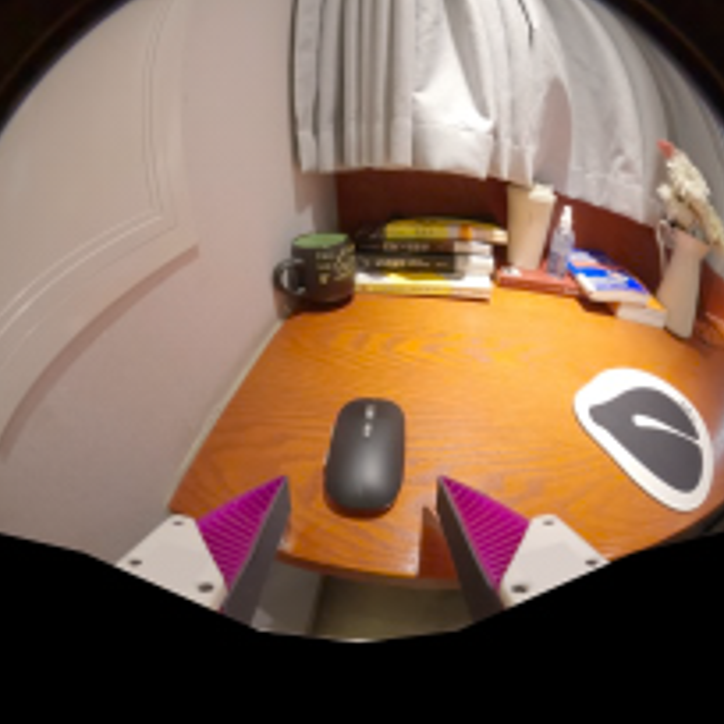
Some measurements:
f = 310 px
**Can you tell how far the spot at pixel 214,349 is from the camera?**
It's 28.8 centimeters away.

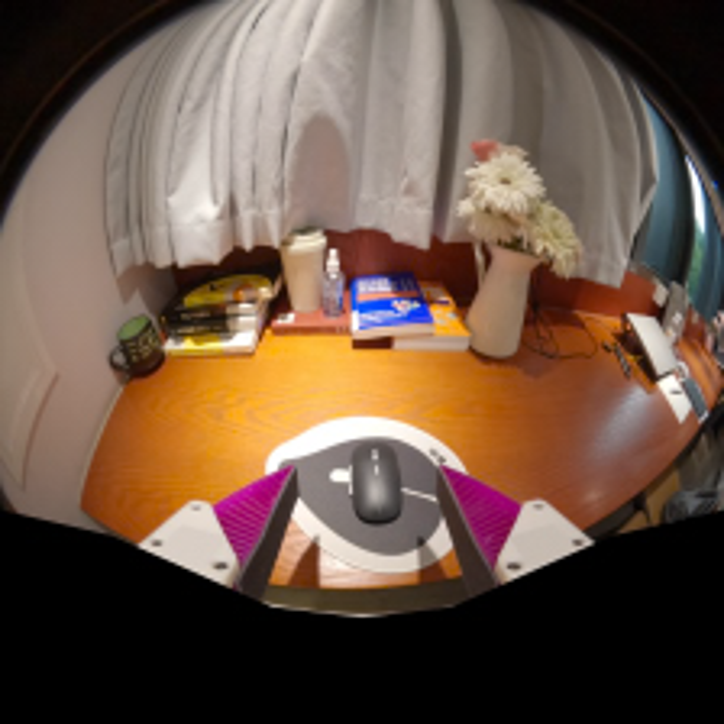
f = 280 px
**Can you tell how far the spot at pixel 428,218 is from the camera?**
It's 40.7 centimeters away.

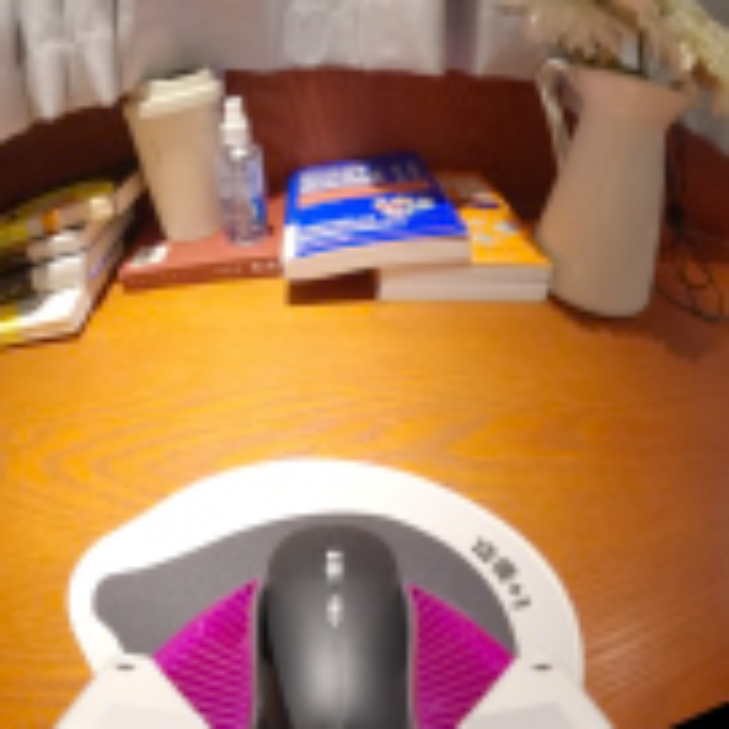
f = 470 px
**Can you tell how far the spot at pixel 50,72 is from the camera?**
It's 23.8 centimeters away.

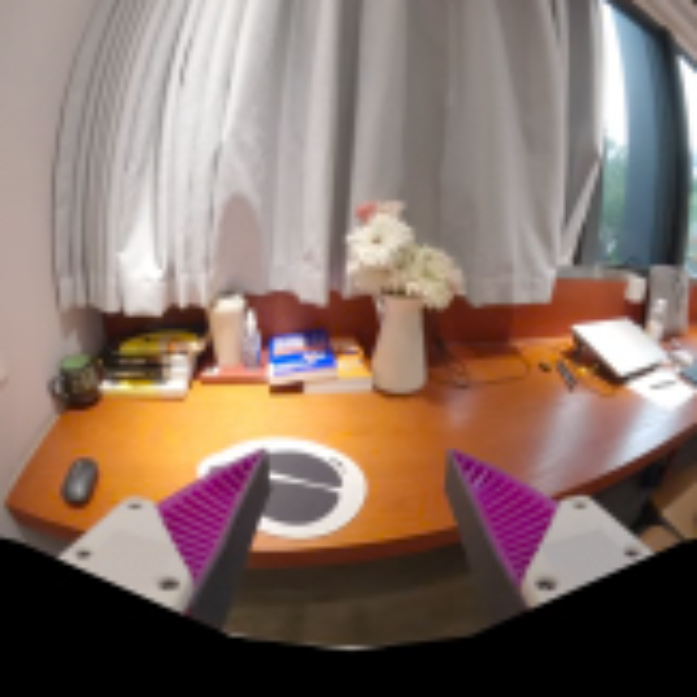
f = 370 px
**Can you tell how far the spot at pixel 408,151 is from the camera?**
It's 79.3 centimeters away.

